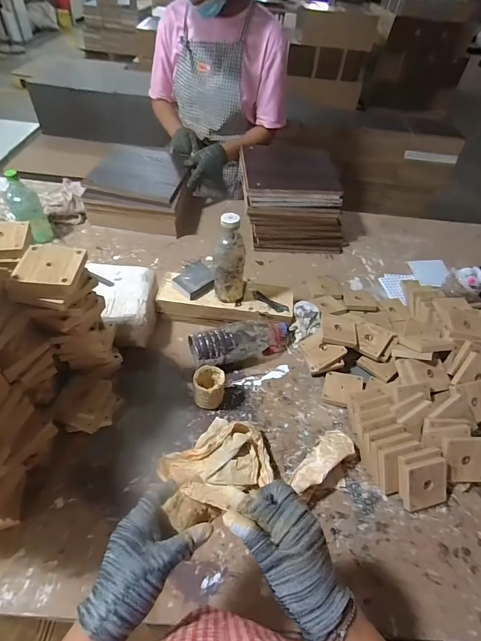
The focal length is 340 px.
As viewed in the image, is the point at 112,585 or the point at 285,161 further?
the point at 285,161

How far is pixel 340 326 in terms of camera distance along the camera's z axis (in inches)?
33.28

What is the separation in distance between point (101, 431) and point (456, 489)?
0.701 meters

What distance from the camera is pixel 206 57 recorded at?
114.4 cm

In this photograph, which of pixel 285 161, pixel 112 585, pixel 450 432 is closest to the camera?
pixel 112 585

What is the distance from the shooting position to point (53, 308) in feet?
1.660

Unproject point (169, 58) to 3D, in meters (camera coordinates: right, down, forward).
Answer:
(-0.242, -0.891, 1.243)

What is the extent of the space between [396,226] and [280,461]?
39.25 inches

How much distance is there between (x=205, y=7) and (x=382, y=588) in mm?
1485

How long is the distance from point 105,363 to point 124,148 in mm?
799

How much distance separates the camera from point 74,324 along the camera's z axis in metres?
0.552

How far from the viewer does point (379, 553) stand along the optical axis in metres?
0.550

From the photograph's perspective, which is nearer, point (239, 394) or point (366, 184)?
point (239, 394)

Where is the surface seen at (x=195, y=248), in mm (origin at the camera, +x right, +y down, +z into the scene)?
(-143, -228, 1121)

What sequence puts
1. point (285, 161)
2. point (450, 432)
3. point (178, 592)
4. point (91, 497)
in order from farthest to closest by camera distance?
1. point (285, 161)
2. point (450, 432)
3. point (91, 497)
4. point (178, 592)

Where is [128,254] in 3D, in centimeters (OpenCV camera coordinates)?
(-34.8, -20.0, 107.9)

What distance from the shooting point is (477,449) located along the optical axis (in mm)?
639

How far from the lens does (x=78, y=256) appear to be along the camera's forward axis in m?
0.522

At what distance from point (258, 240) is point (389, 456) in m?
0.742

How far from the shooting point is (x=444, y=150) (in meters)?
1.963

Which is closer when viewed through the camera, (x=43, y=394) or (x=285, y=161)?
(x=43, y=394)

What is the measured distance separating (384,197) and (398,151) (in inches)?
9.98

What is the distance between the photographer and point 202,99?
1228 mm
